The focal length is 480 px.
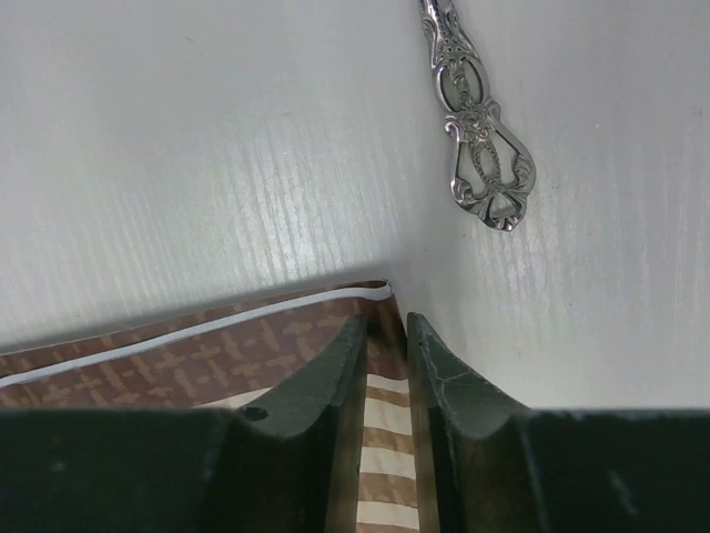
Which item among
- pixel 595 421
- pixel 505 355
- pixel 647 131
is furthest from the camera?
pixel 505 355

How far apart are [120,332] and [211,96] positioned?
8.8 cm

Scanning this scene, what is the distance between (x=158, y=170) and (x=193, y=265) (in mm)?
33

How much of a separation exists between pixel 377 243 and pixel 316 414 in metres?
0.088

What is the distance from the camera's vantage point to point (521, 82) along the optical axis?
13.3 cm

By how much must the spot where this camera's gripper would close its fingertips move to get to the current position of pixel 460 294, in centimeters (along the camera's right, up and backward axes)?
(2.6, 0.8, -0.7)

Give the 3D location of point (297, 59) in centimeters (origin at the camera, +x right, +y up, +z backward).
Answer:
(-1.6, 6.0, -14.1)

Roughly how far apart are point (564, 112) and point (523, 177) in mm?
21

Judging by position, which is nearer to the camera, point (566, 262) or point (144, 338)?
point (566, 262)

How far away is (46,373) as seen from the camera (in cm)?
18.4

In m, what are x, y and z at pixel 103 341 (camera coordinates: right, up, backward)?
(-0.089, -0.027, -0.177)

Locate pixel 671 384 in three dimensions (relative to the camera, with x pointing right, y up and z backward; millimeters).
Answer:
(109, -41, -156)

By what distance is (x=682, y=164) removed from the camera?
0.133 m

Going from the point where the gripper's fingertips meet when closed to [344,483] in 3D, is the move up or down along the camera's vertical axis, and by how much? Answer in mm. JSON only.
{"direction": "down", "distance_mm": 17}

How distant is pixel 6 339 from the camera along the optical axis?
0.624 ft

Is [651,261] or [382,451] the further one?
[382,451]

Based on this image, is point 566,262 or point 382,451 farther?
point 382,451

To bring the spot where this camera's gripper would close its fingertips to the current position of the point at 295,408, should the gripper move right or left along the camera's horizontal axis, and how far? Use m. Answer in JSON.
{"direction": "left", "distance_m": 0.019}

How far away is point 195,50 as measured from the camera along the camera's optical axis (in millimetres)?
144

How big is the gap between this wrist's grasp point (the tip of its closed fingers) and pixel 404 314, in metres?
0.015

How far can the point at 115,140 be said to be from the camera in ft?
0.515

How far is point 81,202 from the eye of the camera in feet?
0.544

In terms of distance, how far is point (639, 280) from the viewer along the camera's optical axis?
0.146 meters

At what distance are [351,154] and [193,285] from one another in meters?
0.071

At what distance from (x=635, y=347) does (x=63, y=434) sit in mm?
166

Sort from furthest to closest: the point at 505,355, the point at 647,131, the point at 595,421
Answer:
the point at 505,355 > the point at 647,131 > the point at 595,421

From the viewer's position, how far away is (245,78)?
145mm
